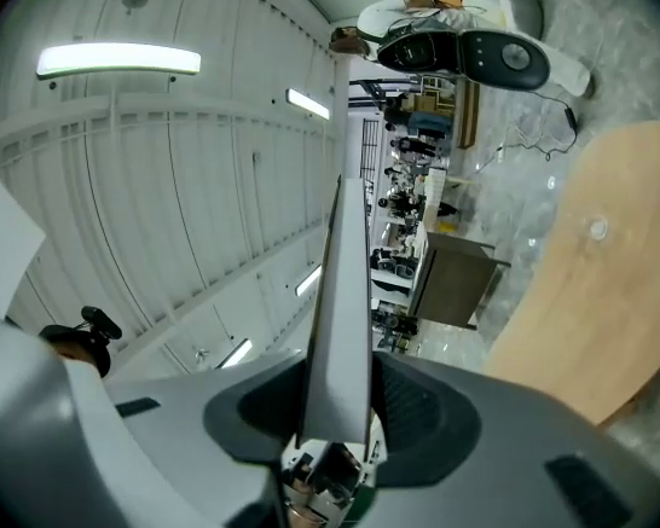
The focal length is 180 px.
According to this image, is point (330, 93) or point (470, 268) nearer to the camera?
point (470, 268)

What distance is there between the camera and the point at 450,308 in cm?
143.2

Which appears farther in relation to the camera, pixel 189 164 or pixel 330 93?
pixel 330 93

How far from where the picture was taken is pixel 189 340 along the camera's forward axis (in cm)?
172.4

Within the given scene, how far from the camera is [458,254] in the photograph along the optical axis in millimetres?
1219

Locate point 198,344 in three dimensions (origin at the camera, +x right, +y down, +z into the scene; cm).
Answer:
(-157.7, 96.1, 184.8)

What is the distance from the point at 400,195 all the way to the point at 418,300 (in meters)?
2.16

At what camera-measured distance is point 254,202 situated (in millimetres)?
2239

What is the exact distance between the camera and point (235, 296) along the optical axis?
2310mm

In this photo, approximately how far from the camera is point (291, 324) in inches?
151.77

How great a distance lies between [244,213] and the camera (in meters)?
2.14

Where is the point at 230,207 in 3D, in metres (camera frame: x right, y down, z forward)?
(-1.147, -0.647, 1.925)

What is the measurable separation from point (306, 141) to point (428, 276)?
115.15 inches

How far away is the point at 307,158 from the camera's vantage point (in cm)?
300.5

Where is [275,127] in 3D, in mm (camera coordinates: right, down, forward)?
(-780, -1874, 2140)

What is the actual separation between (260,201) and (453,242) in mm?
2322

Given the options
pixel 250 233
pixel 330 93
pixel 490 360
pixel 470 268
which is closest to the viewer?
pixel 490 360

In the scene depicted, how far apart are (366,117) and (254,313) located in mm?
5525

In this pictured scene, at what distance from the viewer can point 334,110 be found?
3.10m

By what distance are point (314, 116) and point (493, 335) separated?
3.94 metres

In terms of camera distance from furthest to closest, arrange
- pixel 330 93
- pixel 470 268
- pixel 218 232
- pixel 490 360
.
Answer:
1. pixel 330 93
2. pixel 218 232
3. pixel 470 268
4. pixel 490 360

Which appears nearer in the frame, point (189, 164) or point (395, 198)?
point (189, 164)

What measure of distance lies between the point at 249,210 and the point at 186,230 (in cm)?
84.8
